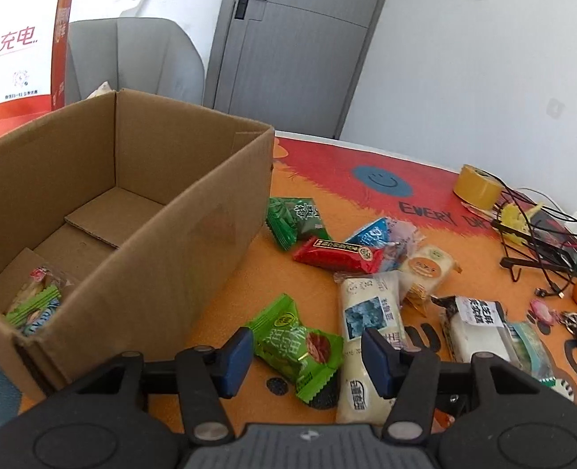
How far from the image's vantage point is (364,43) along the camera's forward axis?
66.96 inches

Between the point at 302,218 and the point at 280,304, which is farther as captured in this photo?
the point at 302,218

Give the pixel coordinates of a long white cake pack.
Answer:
(354, 350)

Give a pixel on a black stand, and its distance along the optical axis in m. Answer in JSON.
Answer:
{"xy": [543, 242], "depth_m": 0.424}

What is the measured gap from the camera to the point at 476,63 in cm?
92.2

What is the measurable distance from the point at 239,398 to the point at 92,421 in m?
0.13

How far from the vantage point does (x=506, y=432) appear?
1.88 inches

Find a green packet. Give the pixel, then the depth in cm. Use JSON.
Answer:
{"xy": [299, 347], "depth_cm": 17.6}

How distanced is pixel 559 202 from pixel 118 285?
36.57 inches

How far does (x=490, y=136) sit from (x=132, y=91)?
1031 millimetres

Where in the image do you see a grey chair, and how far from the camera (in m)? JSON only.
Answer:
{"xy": [134, 60], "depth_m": 0.741}

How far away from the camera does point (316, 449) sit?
52 millimetres

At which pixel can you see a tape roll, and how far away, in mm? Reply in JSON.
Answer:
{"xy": [479, 185], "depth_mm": 468}

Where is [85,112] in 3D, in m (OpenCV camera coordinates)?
(-0.162, -0.099, 0.214)

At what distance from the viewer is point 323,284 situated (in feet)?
0.85

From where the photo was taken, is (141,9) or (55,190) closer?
(55,190)

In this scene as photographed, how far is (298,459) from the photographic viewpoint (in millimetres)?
49

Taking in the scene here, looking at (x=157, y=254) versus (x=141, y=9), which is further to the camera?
(x=141, y=9)

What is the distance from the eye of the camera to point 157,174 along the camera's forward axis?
0.27m

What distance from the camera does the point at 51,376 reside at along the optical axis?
2.79 inches

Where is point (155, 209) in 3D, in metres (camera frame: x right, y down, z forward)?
(-0.118, -0.023, 0.275)

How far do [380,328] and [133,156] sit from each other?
0.810 ft

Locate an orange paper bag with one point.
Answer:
[5, 47]
